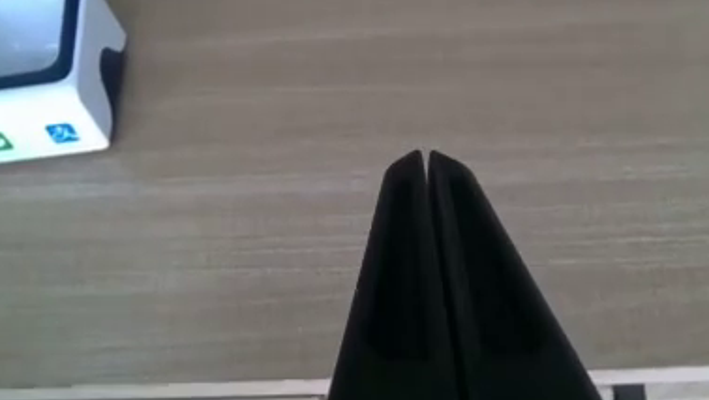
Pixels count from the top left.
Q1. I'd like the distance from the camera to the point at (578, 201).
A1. 36.4 centimetres.

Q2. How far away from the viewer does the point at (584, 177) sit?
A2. 37.2 centimetres.

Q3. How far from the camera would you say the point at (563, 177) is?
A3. 37.2 centimetres.

